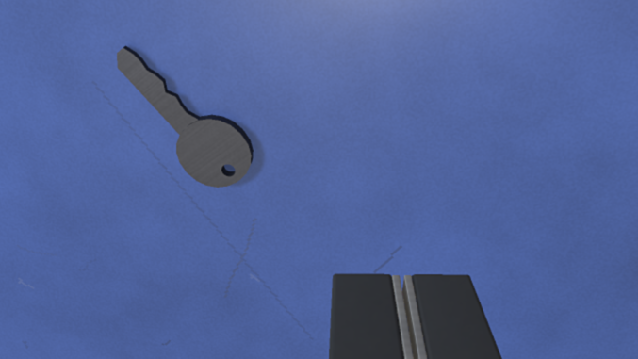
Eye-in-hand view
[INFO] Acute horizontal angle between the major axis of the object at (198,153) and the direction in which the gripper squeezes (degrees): 59
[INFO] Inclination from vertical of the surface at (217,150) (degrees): 90
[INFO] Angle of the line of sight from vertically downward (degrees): 31
